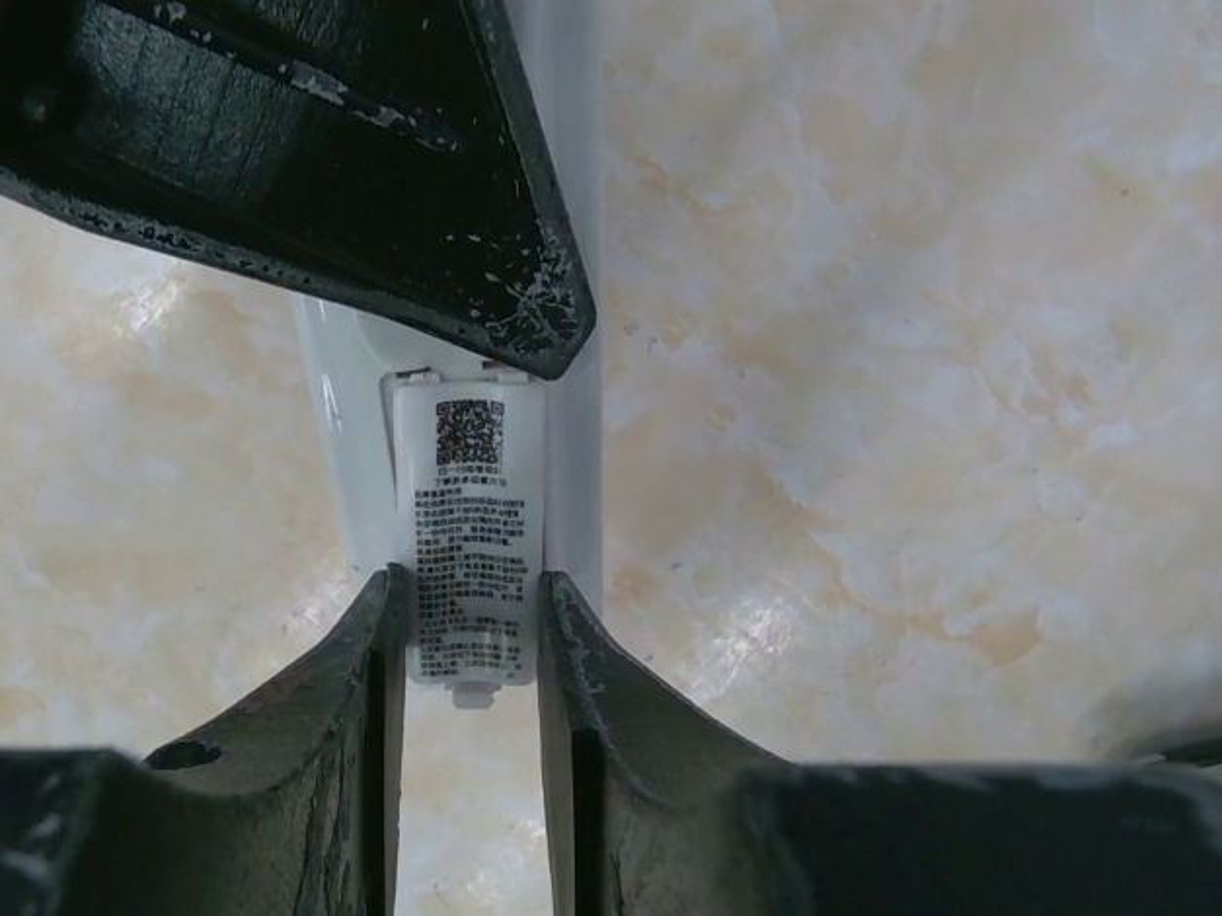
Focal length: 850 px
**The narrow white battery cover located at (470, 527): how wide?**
1 inch

